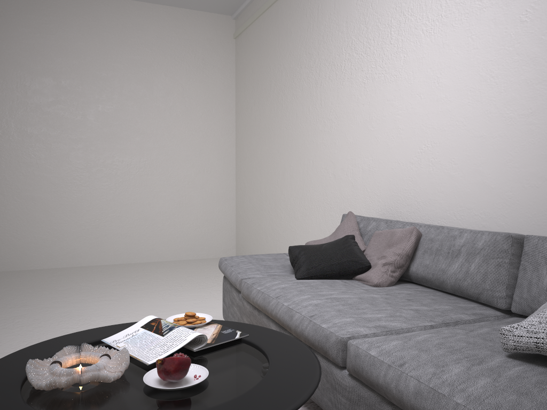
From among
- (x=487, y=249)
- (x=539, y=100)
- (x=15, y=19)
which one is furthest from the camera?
(x=15, y=19)

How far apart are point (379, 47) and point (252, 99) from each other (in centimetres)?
263

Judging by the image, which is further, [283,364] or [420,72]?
[420,72]

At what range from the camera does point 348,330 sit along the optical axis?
1.70 m

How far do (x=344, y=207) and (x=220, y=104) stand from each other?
3.10 meters

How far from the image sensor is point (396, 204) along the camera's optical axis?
3.21 m

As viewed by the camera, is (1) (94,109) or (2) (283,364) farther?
(1) (94,109)

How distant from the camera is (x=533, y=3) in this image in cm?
223

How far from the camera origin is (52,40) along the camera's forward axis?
17.8ft

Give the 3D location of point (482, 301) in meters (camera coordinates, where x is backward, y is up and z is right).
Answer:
(-2.05, -0.42, 0.83)

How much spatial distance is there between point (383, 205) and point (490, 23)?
1.35 meters

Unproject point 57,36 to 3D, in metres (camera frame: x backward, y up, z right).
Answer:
(-5.43, 1.94, -2.70)

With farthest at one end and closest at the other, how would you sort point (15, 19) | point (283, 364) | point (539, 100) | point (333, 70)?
point (15, 19) → point (333, 70) → point (539, 100) → point (283, 364)

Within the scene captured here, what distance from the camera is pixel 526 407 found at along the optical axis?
1.07 m

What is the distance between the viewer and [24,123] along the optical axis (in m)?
5.33

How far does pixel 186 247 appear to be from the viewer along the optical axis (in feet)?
20.1

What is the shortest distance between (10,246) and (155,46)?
2904 mm

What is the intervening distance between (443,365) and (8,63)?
5670mm

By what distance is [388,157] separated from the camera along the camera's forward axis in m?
3.28

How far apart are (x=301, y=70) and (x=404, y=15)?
5.11 feet

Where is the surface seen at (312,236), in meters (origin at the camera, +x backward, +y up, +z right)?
(-4.35, -0.28, 0.18)

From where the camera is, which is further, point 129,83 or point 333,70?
point 129,83

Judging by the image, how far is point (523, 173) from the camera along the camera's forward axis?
2.30m
